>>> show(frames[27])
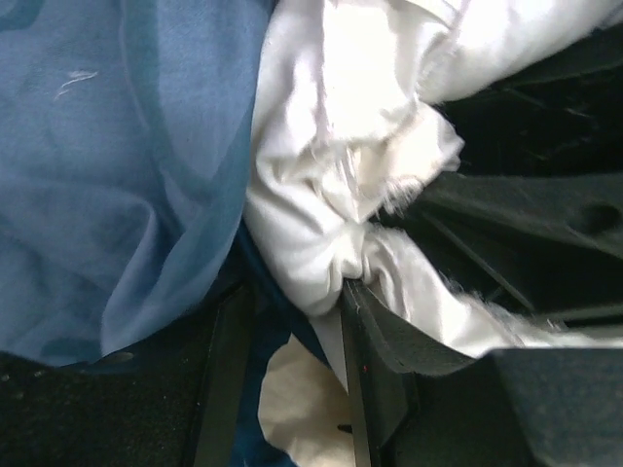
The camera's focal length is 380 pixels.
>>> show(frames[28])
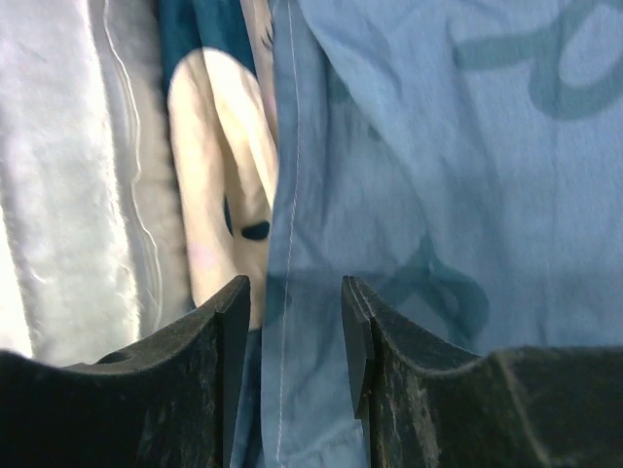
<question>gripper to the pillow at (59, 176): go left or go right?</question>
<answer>It's left for the pillow at (59, 176).</answer>
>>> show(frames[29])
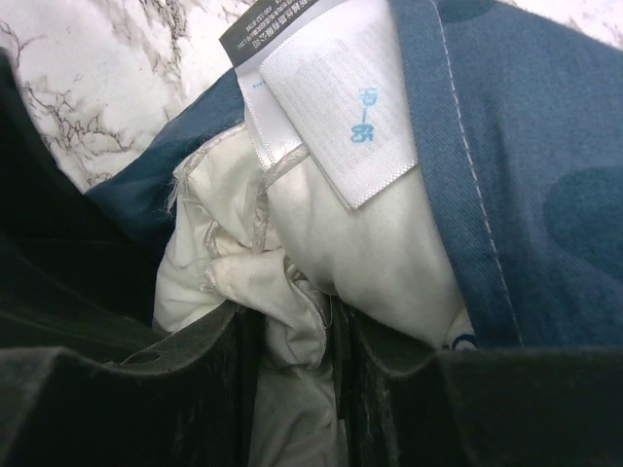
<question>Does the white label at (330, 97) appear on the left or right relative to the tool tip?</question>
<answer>Right, that's it.</answer>
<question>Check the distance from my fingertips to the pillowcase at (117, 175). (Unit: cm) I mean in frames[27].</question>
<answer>About 7.4cm straight-line.</answer>
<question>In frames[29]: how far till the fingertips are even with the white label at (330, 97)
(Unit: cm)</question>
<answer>0.7cm in the pointing direction.</answer>
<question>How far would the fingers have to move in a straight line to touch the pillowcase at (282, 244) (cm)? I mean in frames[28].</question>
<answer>1.6cm.</answer>
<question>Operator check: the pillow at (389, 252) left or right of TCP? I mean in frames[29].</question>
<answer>Easy: right.</answer>
